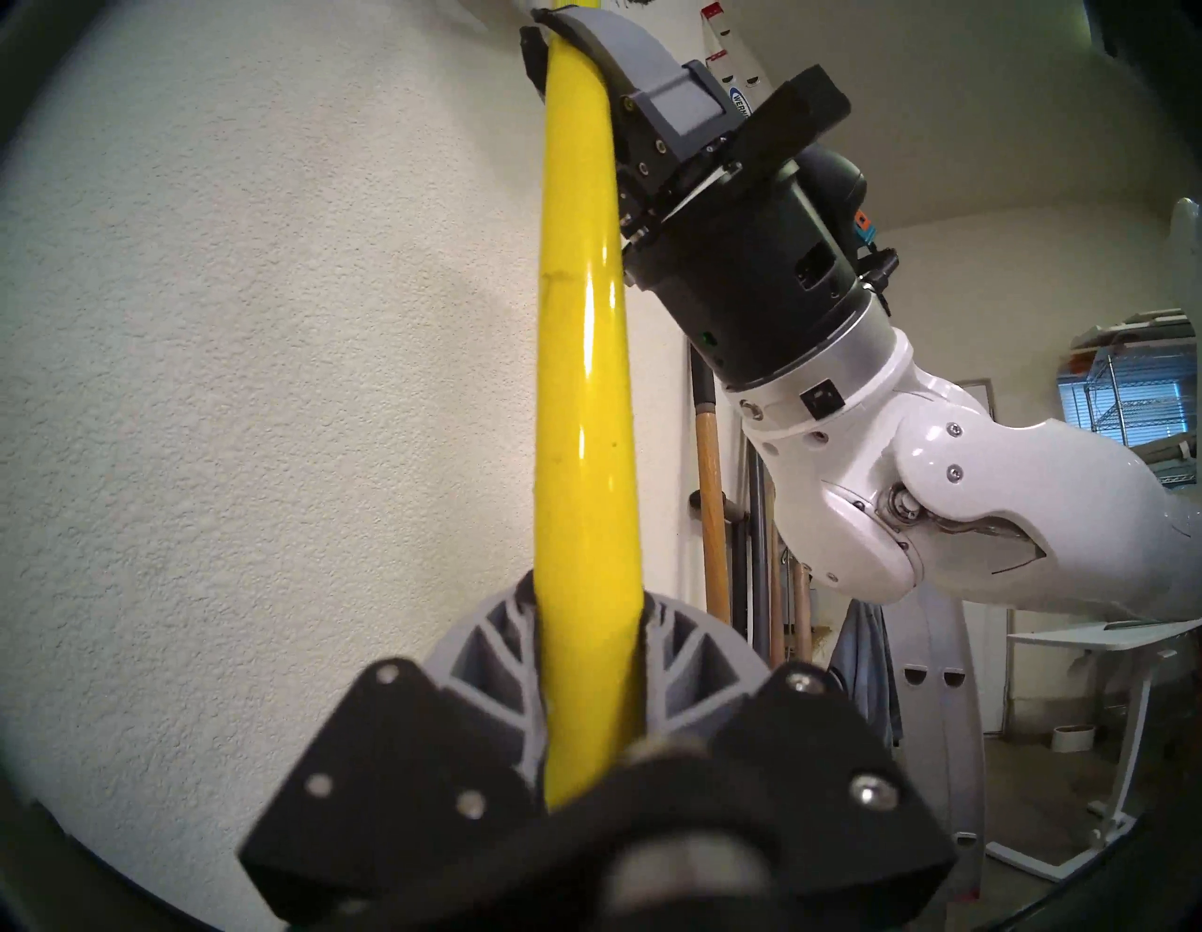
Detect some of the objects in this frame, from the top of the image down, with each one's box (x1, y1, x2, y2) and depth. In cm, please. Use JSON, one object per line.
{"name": "wooden tool handle", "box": [695, 410, 730, 624], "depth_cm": 71.0}
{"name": "wooden tool handle", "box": [766, 478, 786, 669], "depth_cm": 82.8}
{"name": "gray cloth", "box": [829, 600, 902, 748], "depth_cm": 116.0}

